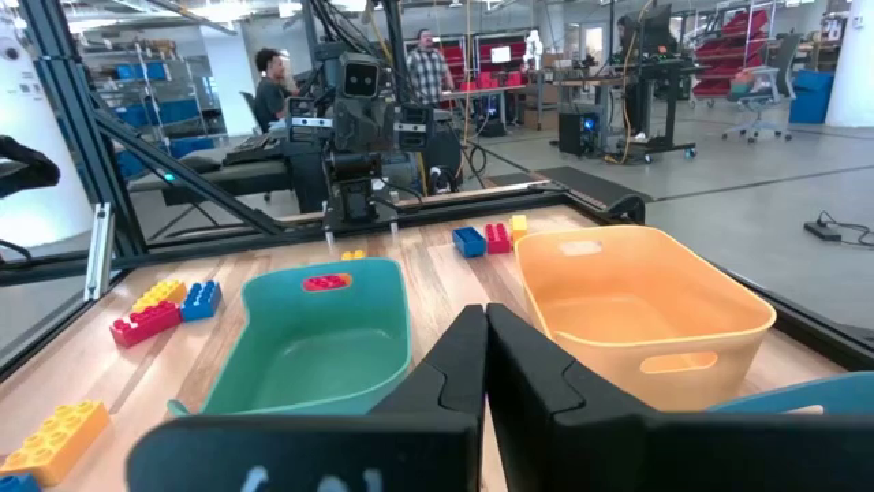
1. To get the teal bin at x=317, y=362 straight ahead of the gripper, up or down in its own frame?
Down.
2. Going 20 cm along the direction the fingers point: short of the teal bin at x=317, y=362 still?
Yes.
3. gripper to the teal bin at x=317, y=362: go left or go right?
left
